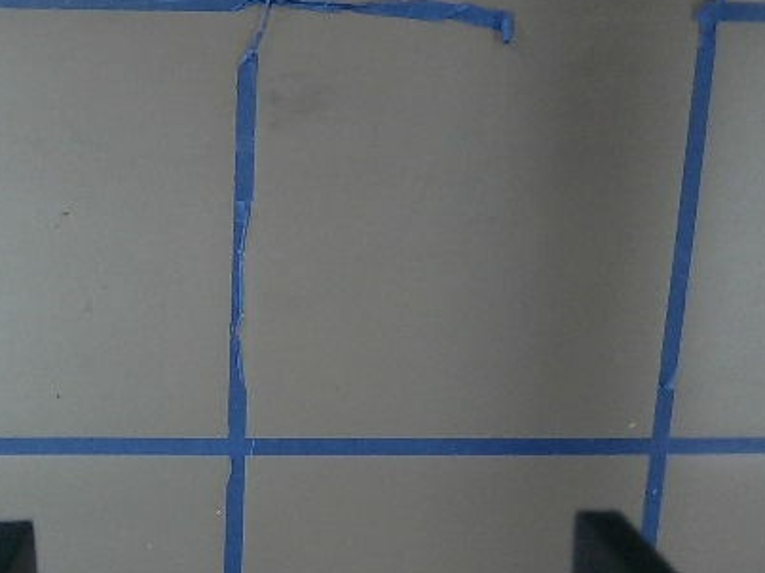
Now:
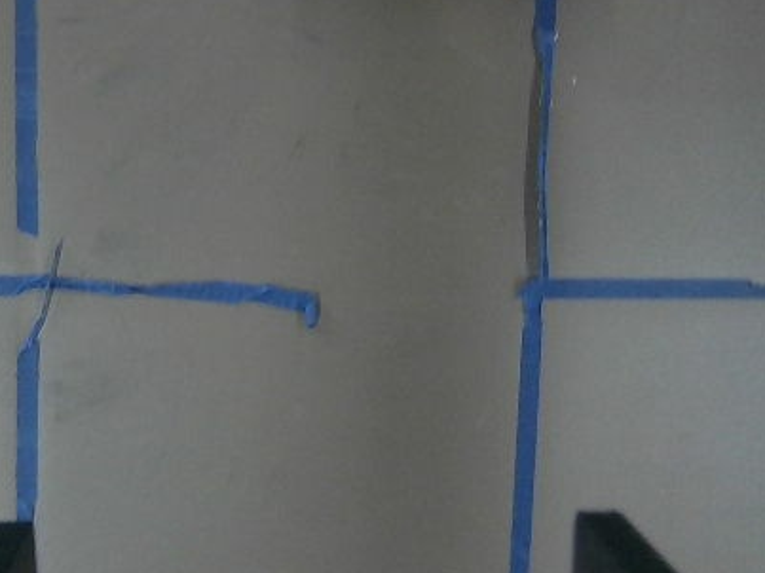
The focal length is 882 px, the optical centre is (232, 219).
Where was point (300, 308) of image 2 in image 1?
[496, 25]
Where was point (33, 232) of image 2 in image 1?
out of view
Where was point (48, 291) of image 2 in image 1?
[267, 7]
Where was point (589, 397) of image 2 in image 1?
[754, 115]
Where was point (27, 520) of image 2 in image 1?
[242, 219]
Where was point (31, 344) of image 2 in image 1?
[250, 56]
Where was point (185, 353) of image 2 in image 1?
[388, 67]
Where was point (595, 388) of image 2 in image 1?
[759, 106]
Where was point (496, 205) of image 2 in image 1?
out of view
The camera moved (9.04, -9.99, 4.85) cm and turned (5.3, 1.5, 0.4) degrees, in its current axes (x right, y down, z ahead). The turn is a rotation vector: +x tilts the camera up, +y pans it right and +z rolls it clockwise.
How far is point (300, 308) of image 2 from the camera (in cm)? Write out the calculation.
In image 1: (496, 25)
Lens distortion: small
With the camera's turn undone = (496, 25) rotated by (-5.3, -1.5, -0.4) degrees = (466, 108)
Shift in y = 108 − 308 = -200 px
Pixels from centre = 108 − 219 = -111 px
Depth = (focal length × move down − pixels from centre × move ahead) / shift = (882 × (-9.99) − (-111) × 4.85) / (-200) = (-8811.18 − (-538.35)) / (-200) = -8272.83 / (-200) = 41.4 cm
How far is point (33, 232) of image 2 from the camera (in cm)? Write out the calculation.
In image 1: out of view, so can't triangulate
Depth by eye ≈ 40.5 cm
